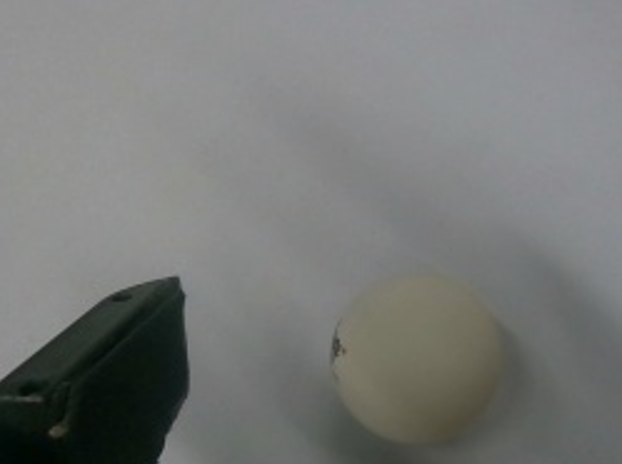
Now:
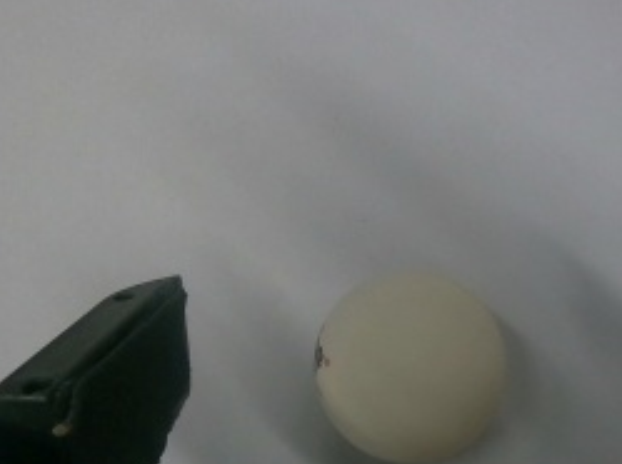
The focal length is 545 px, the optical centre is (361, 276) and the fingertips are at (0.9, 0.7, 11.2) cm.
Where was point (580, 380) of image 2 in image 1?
[573, 377]
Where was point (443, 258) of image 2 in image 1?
[445, 266]
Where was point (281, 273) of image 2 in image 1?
[292, 277]
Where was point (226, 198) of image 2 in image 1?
[234, 209]
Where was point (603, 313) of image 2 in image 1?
[596, 316]
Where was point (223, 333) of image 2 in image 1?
[236, 331]
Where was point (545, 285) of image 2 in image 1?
[541, 291]
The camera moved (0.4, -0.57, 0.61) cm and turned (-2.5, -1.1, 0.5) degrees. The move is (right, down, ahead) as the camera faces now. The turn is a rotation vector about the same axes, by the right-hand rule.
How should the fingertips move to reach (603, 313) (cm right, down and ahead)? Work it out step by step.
Match in image 1: (596, 316)
Lens distortion: small
Corrected for the turn = (596, 316) rotated by (2.5, 1.1, -0.5) degrees = (608, 290)
Parallax in y = 290 - 313 = -23 px
Pixels from centre = 290 - 276 = 14 px
Depth = (focal length × move down - pixels from centre × move ahead) / parallax = (545 × (-0.57) - 14 × 0.61) / (-23) = (-310.65 - 8.54) / (-23) = -319.19 / (-23) = 13.9 cm
Right of the camera = (x - centre x) × depth / focal length = (603 - 361) × 13.9 / 545 = 6.2 cm
Down from the camera = (y - centre y) × depth / focal length = (313 - 276) × 13.9 / 545 = 0.9 cm
From the fingertips = (right, down, depth) - fingertips = (6.2, 0.9, 13.9) - (0.9, 0.7, 11.2) = (5.3, 0.2, 2.7) cm
Between the fingers? no
